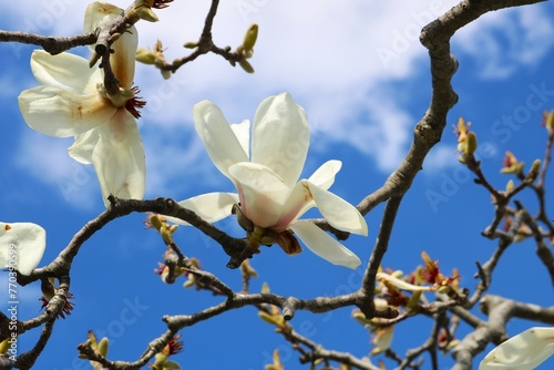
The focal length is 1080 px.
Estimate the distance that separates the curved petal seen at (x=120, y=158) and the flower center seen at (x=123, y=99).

Straight line: 4.0 centimetres.

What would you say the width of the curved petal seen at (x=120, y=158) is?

Around 3.4 centimetres across.

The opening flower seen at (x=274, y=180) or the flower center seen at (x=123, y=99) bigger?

I'd go with the opening flower.

